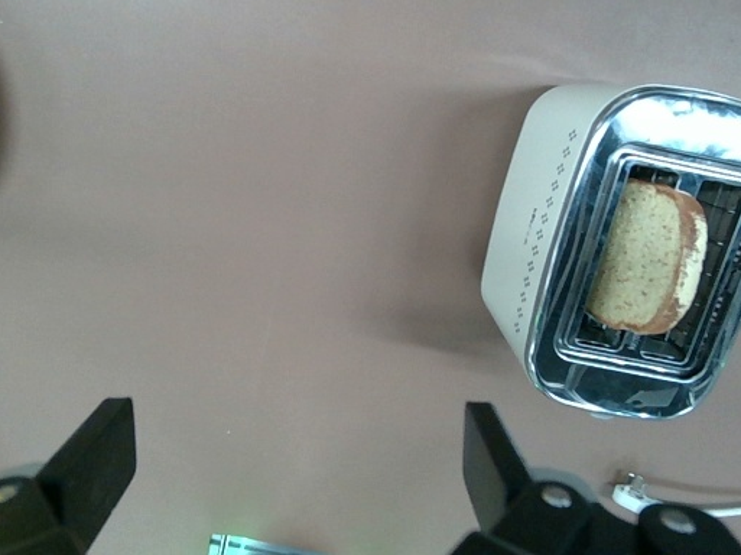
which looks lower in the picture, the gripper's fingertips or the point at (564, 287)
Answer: The gripper's fingertips
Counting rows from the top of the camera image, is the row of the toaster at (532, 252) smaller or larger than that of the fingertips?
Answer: Smaller
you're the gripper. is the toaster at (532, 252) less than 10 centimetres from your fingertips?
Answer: No
